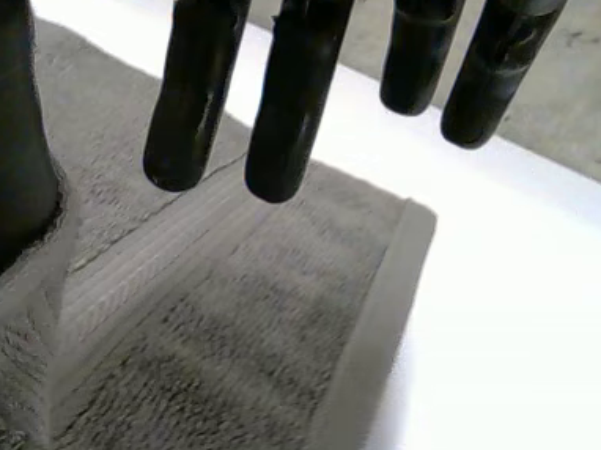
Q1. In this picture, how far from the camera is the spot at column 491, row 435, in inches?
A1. 11.9 inches or so.

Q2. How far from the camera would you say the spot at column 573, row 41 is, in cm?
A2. Roughly 61.4 centimeters.

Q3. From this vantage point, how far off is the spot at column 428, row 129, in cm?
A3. Looks like 59.6 centimeters.

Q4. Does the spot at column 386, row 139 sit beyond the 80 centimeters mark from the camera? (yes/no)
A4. No.

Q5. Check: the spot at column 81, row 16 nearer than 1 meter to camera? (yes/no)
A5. Yes.

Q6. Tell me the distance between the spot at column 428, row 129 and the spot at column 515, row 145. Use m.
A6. It comes to 0.107 meters.

